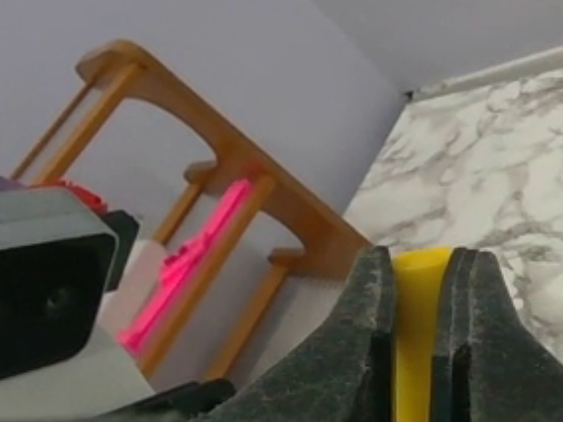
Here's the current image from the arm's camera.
1. Quick check: how far is pixel (498,329) from pixel (228,268)? Measure in metres.
0.794
2. In terms of depth, which comes first from the camera: pixel (554,147) or pixel (36,30)?
pixel (554,147)
3. Camera-to-pixel (494,153) range? Measure in metres.
0.775
